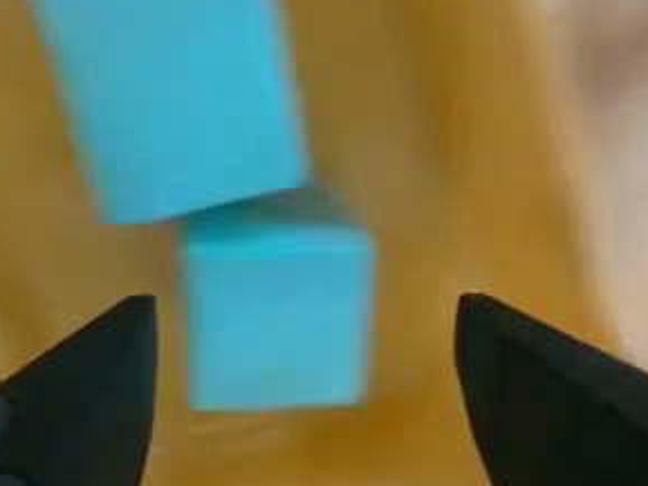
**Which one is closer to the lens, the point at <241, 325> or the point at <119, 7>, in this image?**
the point at <119, 7>

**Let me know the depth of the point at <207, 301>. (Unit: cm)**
about 11.8 cm

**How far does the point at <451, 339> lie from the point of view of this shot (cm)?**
about 10.0 cm

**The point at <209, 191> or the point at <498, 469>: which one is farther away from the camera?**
the point at <209, 191>

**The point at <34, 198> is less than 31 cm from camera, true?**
yes

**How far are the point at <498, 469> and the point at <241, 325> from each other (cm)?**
about 4.9 cm

